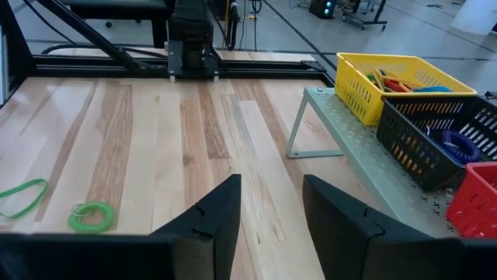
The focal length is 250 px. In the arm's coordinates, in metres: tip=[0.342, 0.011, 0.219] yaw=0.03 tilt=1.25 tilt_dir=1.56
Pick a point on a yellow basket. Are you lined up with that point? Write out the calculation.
Yellow basket: at (358, 92)
Where the gripper would land if it went straight down: below the image
Offset right in the image ≈ 0.140 m
Offset up in the image ≈ 0.223 m
Image right, in the arm's axes = (cos(yaw), sin(yaw)) = (cos(0.03), sin(0.03)) = (1.000, 0.030)
Image up, in the arm's axes = (-sin(yaw), cos(yaw)) = (-0.030, 1.000)
Move = offset right × image right + offset up × image up = 0.140 × (1.000, 0.030) + 0.223 × (-0.030, 1.000) = (0.133, 0.227) m
Goal = tip + move = (0.342, 0.011) + (0.133, 0.227) = (0.475, 0.238) m
Distance to move = √(0.133² + 0.227²) = 0.263 m
Lined up (within 0.02 m)? 0.263 ≥ 0.02, so no
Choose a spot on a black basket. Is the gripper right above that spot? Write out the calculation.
Black basket: at (464, 115)
Where the gripper would land if it went straight down: below the image
Offset right in the image ≈ 0.282 m
Offset up in the image ≈ 0.204 m
Image right, in the arm's axes = (cos(yaw), sin(yaw)) = (cos(0.03), sin(0.03)) = (1.000, 0.030)
Image up, in the arm's axes = (-sin(yaw), cos(yaw)) = (-0.030, 1.000)
Move = offset right × image right + offset up × image up = 0.282 × (1.000, 0.030) + 0.204 × (-0.030, 1.000) = (0.276, 0.212) m
Goal = tip + move = (0.342, 0.011) + (0.276, 0.212) = (0.618, 0.223) m
Distance to move = √(0.276² + 0.212²) = 0.348 m
Lined up (within 0.02 m)? 0.348 ≥ 0.02, so no
